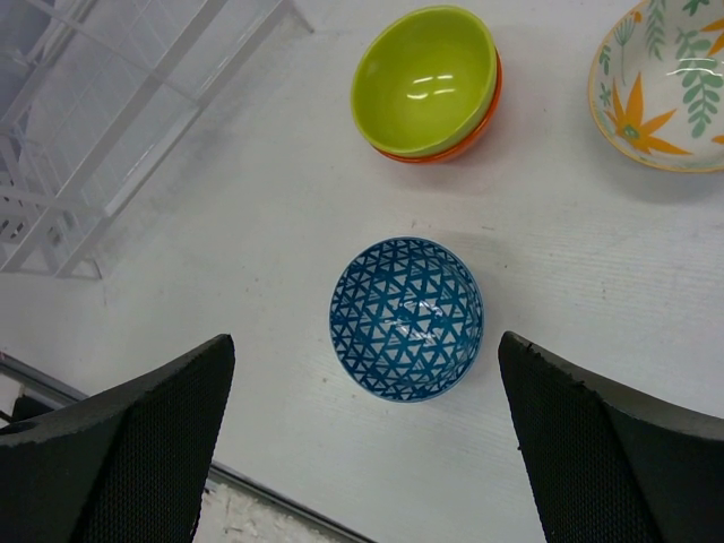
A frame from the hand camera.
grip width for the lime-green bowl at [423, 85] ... 0.109m
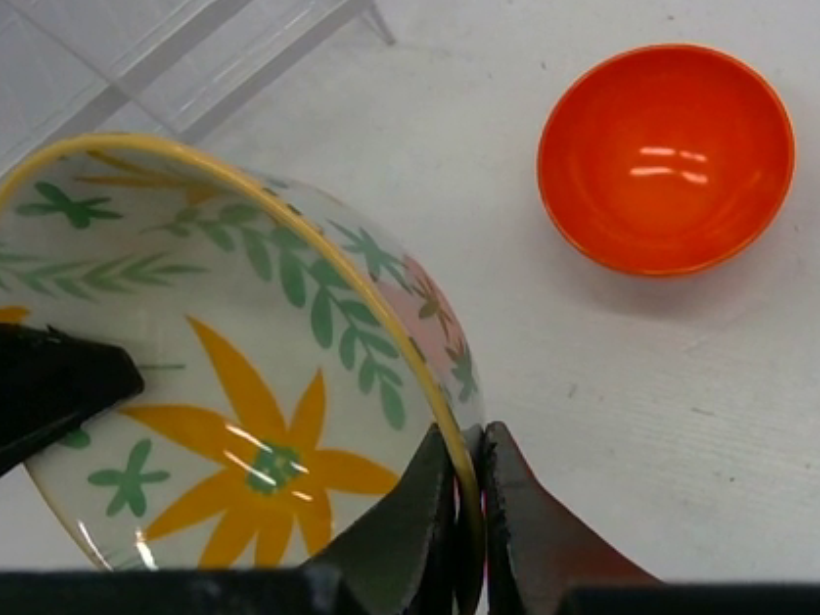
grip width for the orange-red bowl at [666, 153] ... 0.110m
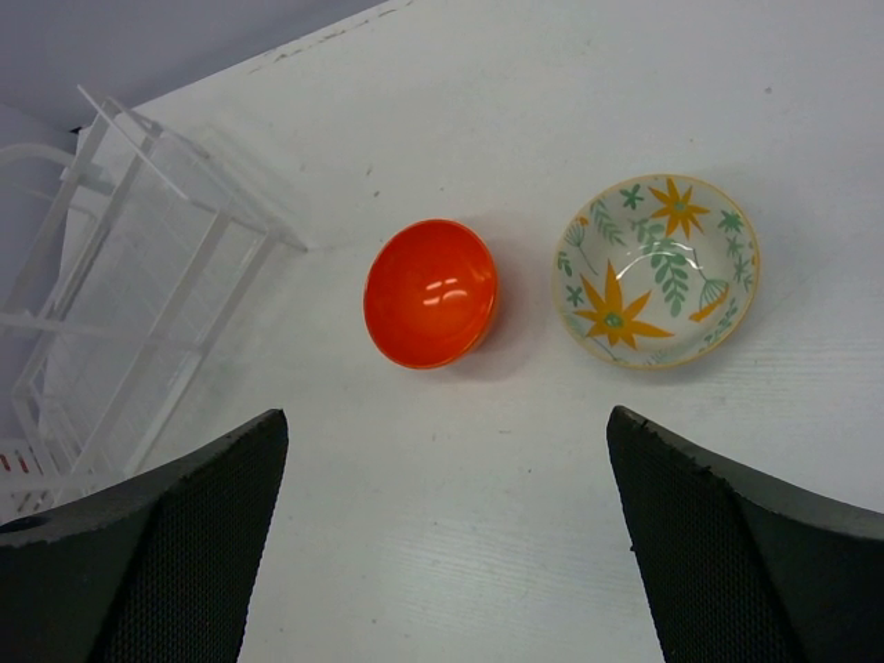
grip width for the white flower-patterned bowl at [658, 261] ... 0.119m
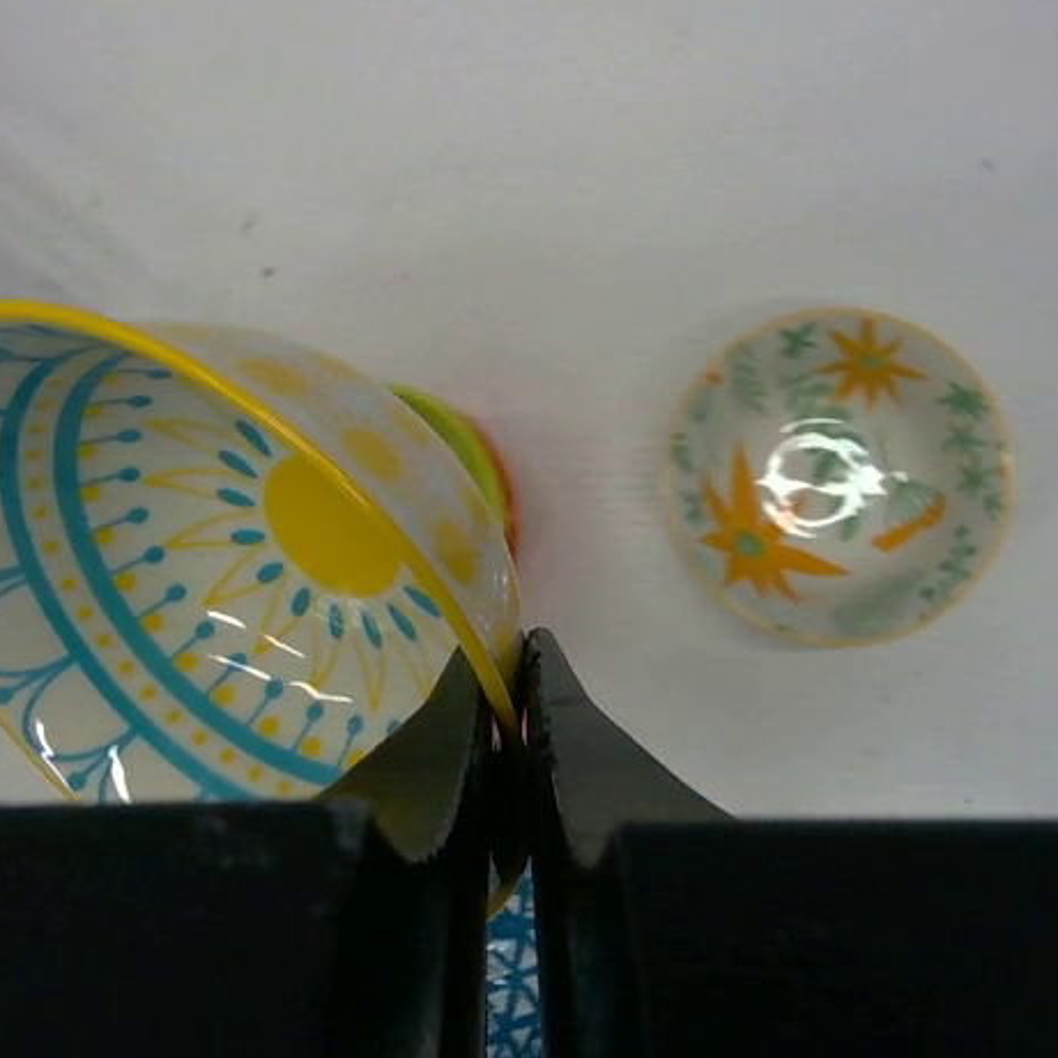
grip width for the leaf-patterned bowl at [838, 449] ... 0.117m
